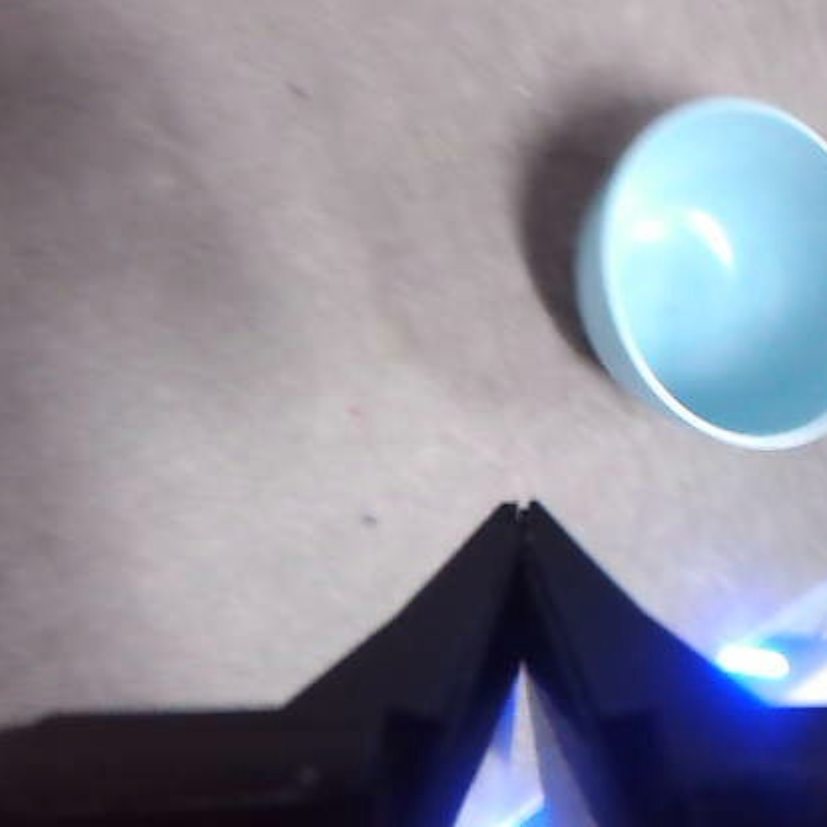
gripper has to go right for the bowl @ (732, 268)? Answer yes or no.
Yes
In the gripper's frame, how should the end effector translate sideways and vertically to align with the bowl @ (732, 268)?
Right 3.3 inches and down 1.0 inches
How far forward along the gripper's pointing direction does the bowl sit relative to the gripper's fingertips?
9.6 inches
